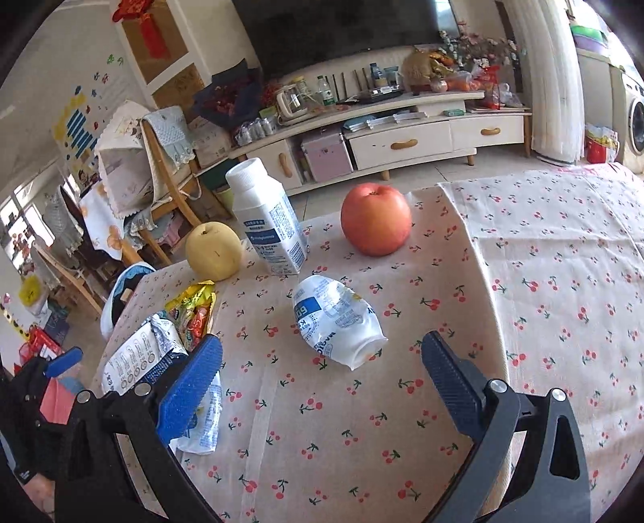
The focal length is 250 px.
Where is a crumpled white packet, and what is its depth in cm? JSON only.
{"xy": [337, 322], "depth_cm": 19.9}
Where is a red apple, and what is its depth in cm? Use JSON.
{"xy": [376, 219], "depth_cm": 23.4}
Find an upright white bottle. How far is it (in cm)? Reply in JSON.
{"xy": [265, 225], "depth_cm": 24.1}
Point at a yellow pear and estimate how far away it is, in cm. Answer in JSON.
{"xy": [213, 251], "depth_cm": 29.3}
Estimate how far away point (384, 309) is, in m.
0.214
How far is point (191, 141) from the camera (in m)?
1.208
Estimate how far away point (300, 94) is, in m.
1.116
